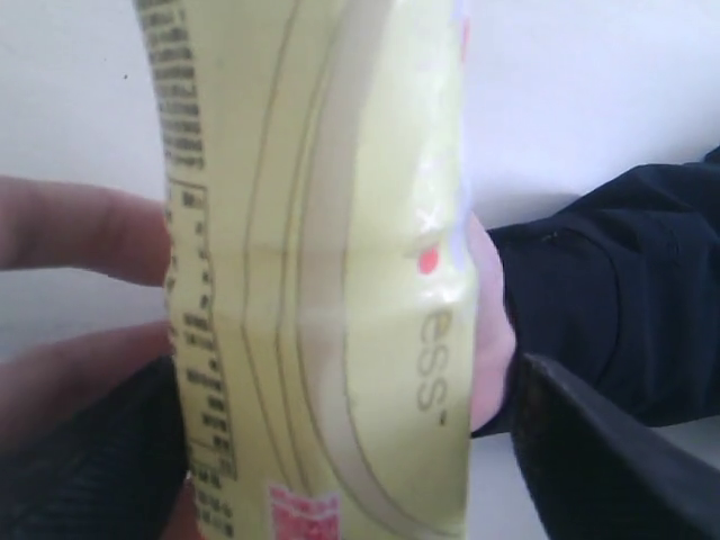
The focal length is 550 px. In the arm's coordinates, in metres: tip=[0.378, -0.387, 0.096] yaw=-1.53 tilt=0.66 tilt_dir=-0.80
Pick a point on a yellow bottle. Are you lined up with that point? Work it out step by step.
Yellow bottle: at (321, 284)
Spot straight below the gripper: (217, 342)
Gap right in the image ≈ -0.030 m (as if seen from straight overhead; perspective puts the point's pixel right of the landing spot)
Gap up in the image ≈ 0.024 m
Image right, in the arm's axes = (cos(yaw), sin(yaw)) = (cos(-1.53), sin(-1.53)) = (0.041, -0.999)
Image up, in the arm's axes = (-sin(yaw), cos(yaw)) = (0.999, 0.041)
Move = gap right · image right + gap up · image up = -0.030 · (0.041, -0.999) + 0.024 · (0.999, 0.041) = (0.023, 0.031) m
Target = tip + move = (0.378, -0.387) + (0.023, 0.031) = (0.401, -0.356) m
Distance to move = √(0.023² + 0.031²) = 0.039 m
Lined up (within 0.02 m)? 0.039 ≥ 0.02, so no
